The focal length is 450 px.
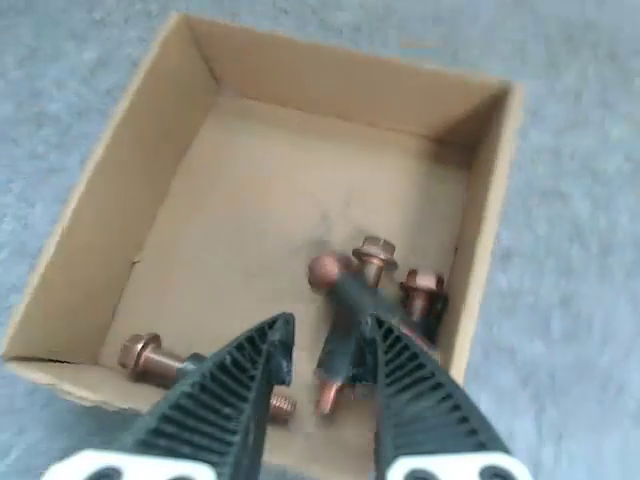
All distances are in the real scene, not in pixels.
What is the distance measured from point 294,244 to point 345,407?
76mm

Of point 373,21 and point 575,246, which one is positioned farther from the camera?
point 373,21

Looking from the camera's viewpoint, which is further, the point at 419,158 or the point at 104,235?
the point at 419,158

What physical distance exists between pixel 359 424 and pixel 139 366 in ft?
0.298

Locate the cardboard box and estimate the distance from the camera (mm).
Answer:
(191, 131), 230 mm

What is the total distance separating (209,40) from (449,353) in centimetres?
17.2

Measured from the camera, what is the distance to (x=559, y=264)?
0.660 feet

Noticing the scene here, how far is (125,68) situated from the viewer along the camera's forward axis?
25.8 centimetres

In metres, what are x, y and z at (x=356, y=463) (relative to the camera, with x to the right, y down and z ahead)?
(0.009, 0.077, 0.157)

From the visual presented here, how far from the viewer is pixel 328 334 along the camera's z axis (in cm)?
18.7

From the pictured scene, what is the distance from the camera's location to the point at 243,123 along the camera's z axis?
236mm

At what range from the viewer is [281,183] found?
223 millimetres

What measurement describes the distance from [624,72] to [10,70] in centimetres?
34.2

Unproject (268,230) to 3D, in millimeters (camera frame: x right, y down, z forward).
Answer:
(-30, -5, 216)

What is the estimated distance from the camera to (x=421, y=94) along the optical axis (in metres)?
0.198

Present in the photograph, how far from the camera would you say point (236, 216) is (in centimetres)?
21.9

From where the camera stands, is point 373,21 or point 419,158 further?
point 373,21

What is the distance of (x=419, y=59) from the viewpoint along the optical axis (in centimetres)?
24.4
